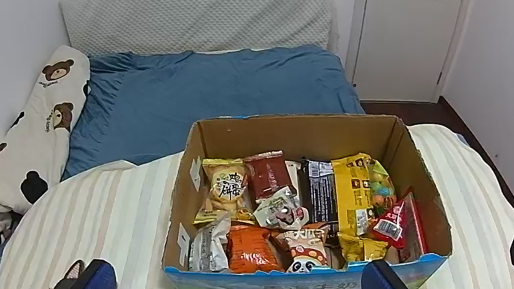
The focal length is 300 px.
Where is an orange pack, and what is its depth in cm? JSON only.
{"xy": [249, 249], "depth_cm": 38.9}
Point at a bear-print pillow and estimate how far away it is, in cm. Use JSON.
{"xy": [33, 144], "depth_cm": 100.2}
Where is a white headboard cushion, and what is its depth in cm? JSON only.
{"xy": [194, 12], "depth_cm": 147.5}
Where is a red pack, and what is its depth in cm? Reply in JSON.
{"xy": [392, 228], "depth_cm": 37.0}
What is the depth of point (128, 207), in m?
0.474
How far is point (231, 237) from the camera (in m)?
0.403
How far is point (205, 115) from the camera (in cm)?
120.4
